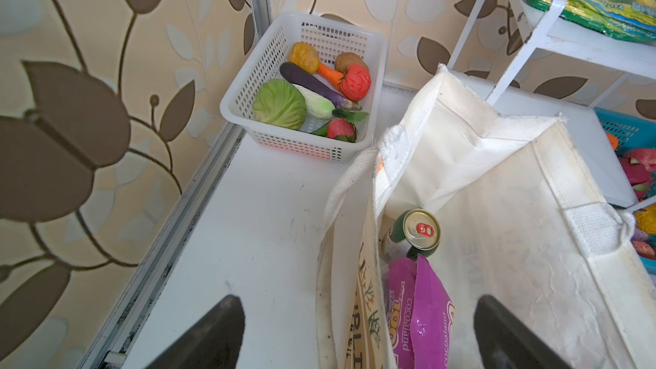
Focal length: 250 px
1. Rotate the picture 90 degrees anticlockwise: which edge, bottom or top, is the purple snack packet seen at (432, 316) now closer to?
top
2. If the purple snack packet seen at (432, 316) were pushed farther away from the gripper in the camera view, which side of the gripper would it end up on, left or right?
right
